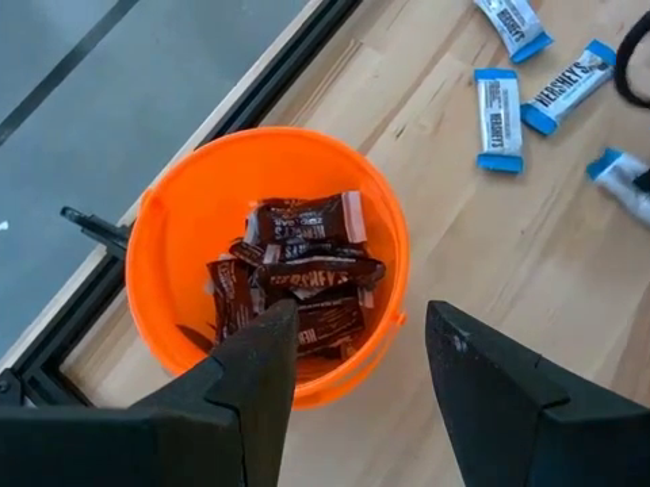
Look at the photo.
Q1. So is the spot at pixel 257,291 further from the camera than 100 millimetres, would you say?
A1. yes

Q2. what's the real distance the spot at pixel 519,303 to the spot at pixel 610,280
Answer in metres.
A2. 0.065 metres

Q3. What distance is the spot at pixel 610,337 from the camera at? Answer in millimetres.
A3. 294 millimetres

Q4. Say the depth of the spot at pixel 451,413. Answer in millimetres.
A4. 88 millimetres

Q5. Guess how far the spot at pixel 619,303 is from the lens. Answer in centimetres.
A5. 30.0 centimetres

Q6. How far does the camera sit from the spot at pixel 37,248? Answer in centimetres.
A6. 139.2 centimetres

